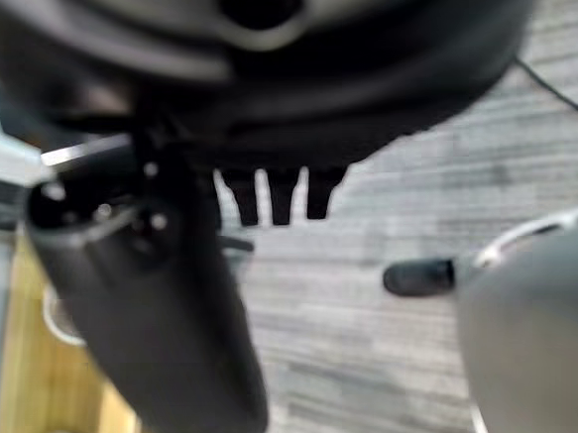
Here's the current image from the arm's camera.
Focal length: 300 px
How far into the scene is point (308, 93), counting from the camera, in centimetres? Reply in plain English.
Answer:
Along the camera's viewing axis, point (308, 93) is 6.0cm out.
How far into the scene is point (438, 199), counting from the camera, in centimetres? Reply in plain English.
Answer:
Along the camera's viewing axis, point (438, 199) is 55.0cm out.
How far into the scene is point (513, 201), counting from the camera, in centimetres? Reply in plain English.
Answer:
Along the camera's viewing axis, point (513, 201) is 50.0cm out.
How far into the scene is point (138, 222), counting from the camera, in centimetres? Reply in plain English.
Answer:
Along the camera's viewing axis, point (138, 222) is 6.7cm out.
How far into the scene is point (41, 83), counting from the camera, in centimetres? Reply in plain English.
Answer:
Along the camera's viewing axis, point (41, 83) is 5.3cm out.
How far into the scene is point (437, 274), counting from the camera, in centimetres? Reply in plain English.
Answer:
Along the camera's viewing axis, point (437, 274) is 49.3cm out.
